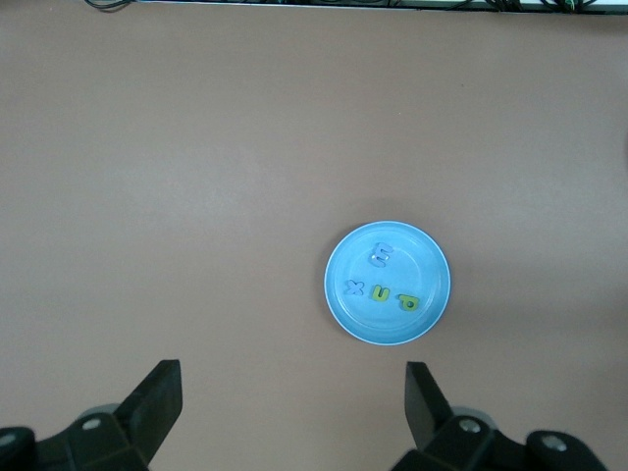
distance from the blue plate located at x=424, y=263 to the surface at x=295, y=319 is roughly 23.2 centimeters
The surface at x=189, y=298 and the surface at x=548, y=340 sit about 60.4 centimeters from each other.
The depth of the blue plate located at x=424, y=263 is 62.1 centimeters.
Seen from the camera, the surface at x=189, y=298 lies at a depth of 64.3 centimeters.
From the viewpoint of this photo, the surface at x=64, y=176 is 64.2 centimeters away.
